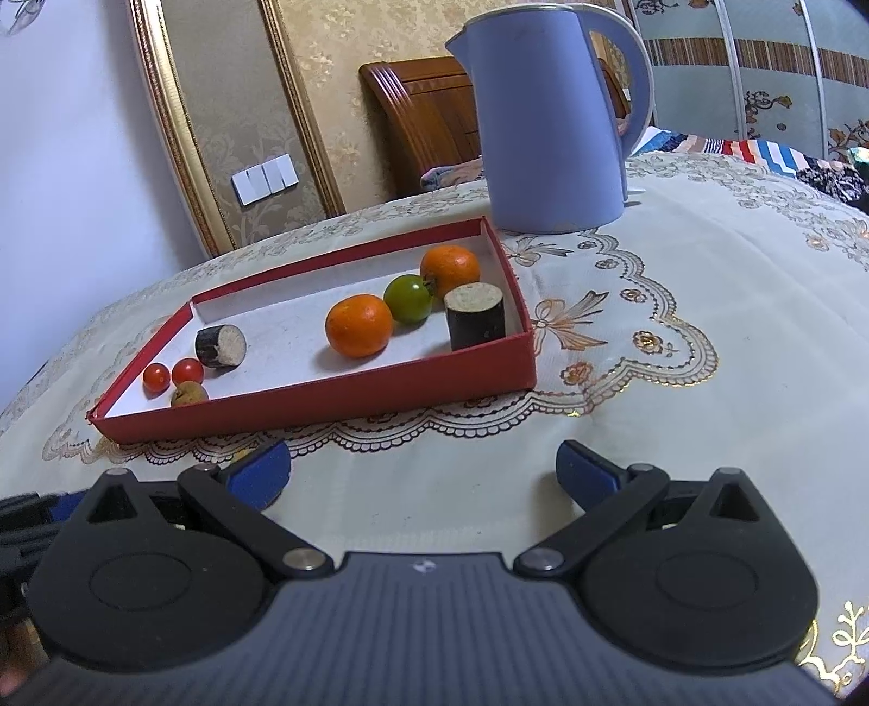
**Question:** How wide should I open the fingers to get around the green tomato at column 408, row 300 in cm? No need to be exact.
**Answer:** 3

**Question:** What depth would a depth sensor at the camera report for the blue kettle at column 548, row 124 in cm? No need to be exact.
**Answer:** 33

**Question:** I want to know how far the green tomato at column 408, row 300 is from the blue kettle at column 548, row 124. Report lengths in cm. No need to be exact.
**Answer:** 22

